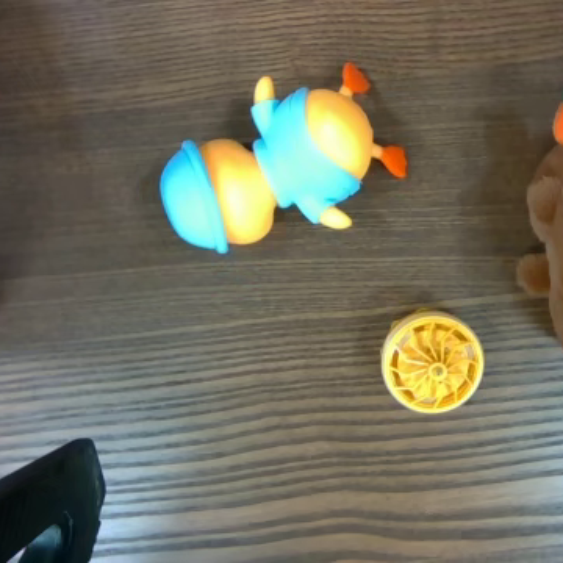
If the column index for the yellow disc at pixel (432, 351) were accidentally copied from the blue-and-orange duck toy at pixel (227, 185), would it be too large or too small, with columns numbered left to right? Answer in JSON.

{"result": "too small"}

If you cropped rows off the top of the photo one at a time, which of the yellow disc at pixel (432, 351) or the blue-and-orange duck toy at pixel (227, 185) would disappear first? Answer in JSON.

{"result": "the blue-and-orange duck toy"}

Suppose two copies of the yellow disc at pixel (432, 351) slid sideways at the same speed in opposite directions. Which way, right or left, is the one that exits the photo first going? Answer in JSON.

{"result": "right"}

